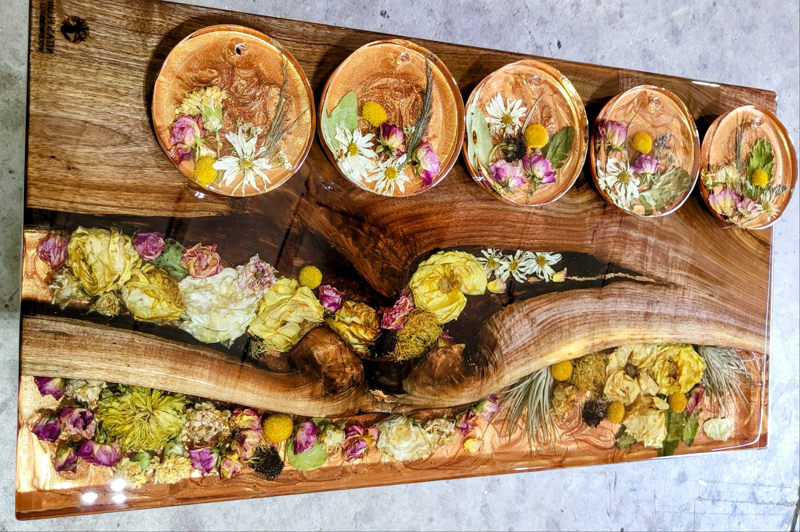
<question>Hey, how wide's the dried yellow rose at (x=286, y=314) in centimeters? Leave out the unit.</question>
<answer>4.4</answer>
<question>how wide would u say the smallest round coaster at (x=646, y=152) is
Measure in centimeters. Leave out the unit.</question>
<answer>9.7</answer>
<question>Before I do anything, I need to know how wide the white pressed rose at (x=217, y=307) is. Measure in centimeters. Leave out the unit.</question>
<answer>5.0</answer>
